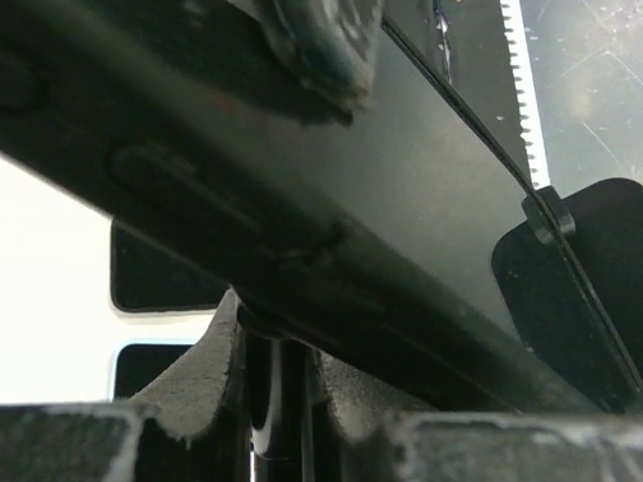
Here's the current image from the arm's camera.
[INFO] the surface at (465, 366) depth from viewpoint: 7.3 centimeters
[INFO] which farther the surface at (203, 305) vs the surface at (78, 126): the surface at (203, 305)
[INFO] depth to the surface at (518, 51): 44.8 centimeters
[INFO] sensor-to-surface at (193, 341) distance: 38.3 centimeters
